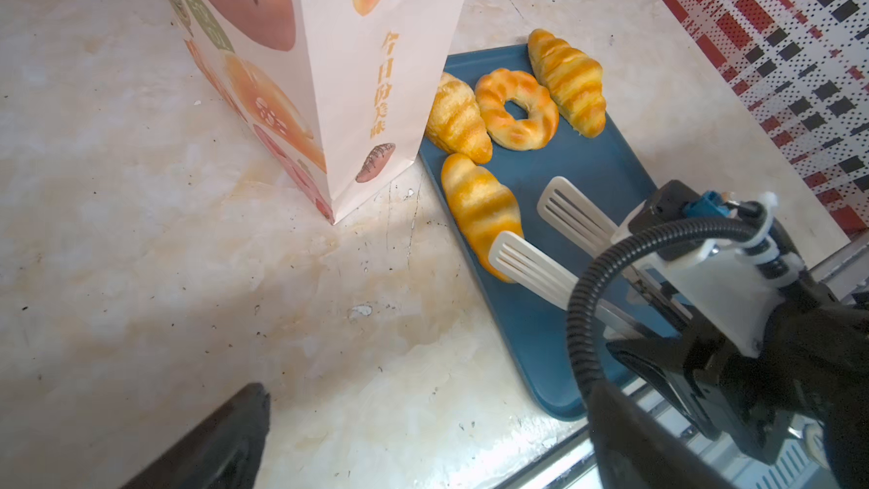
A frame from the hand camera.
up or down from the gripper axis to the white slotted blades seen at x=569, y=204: down
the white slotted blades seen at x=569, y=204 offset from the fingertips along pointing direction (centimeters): 21.7
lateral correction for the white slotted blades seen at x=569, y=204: right
